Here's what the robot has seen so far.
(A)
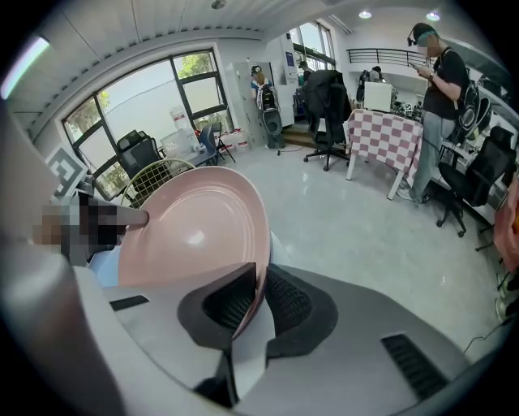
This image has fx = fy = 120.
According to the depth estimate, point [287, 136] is 94 inches from the camera.
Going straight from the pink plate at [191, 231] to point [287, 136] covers 108 inches.
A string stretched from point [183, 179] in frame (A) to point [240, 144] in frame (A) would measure 99 inches.
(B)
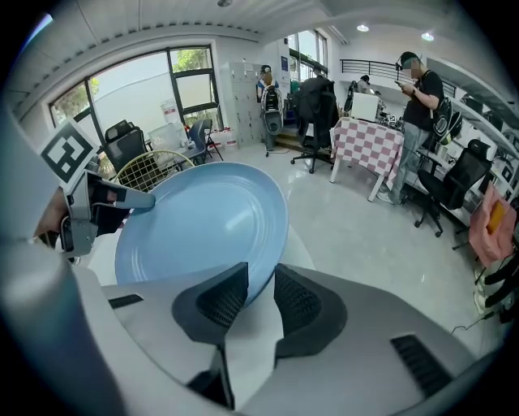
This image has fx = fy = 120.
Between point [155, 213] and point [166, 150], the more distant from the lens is point [166, 150].
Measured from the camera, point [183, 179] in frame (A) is 7 inches away.
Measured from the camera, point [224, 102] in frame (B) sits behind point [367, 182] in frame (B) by 33 inches.
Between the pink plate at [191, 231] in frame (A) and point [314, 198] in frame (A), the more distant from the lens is point [314, 198] in frame (A).
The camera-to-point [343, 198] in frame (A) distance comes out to 41 inches.
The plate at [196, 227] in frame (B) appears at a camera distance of 7 inches.
